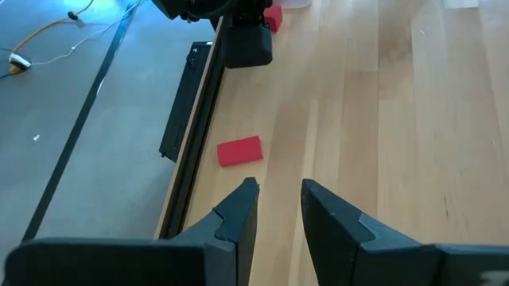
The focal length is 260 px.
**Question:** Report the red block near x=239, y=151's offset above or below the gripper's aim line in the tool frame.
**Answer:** down: 2.9 in

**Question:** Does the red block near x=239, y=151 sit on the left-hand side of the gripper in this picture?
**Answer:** yes

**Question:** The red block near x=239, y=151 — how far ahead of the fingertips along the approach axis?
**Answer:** 9.3 in

